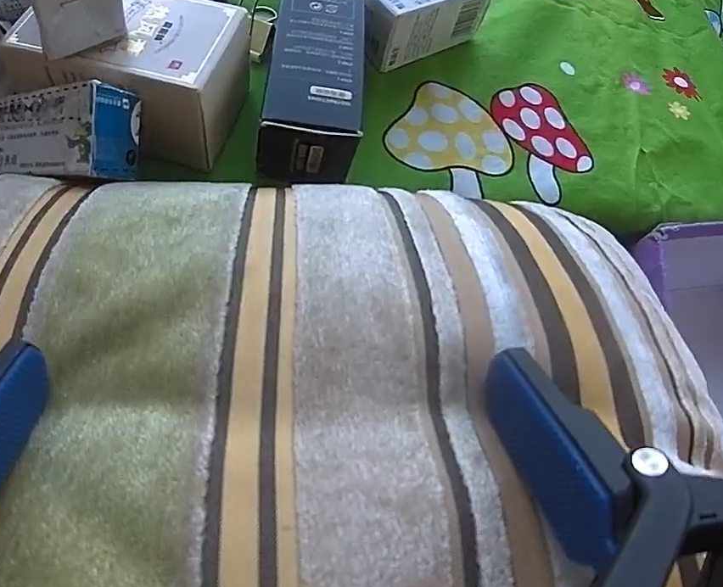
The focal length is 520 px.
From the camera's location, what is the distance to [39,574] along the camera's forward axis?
7.1 centimetres

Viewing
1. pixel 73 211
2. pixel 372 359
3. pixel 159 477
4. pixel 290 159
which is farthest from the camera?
pixel 290 159

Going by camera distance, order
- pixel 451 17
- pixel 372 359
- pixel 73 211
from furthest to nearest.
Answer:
pixel 451 17, pixel 73 211, pixel 372 359

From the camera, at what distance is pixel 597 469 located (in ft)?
0.257

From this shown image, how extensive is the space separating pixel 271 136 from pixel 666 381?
0.514 feet

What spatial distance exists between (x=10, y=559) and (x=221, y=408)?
0.174 ft

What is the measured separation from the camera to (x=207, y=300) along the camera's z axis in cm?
11.8

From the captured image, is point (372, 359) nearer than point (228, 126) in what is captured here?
Yes

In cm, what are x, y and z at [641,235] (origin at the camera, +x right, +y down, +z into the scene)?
(15.3, -2.4, 25.5)

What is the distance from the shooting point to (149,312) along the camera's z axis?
11.3cm

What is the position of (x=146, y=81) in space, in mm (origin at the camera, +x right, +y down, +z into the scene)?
(-75, -74, 162)

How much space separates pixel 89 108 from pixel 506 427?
0.157 meters

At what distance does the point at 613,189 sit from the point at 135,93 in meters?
0.233

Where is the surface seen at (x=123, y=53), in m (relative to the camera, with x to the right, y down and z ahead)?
(-0.086, -0.087, 0.162)

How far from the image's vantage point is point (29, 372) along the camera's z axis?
92mm

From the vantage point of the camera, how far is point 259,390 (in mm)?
105

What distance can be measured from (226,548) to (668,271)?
25.0cm

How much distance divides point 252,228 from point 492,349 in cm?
7.0

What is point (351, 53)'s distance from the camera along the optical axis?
0.196m

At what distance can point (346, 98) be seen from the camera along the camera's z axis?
0.188 metres

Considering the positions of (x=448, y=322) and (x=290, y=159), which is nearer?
(x=448, y=322)

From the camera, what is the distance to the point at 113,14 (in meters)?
0.151

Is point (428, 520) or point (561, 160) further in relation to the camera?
point (561, 160)
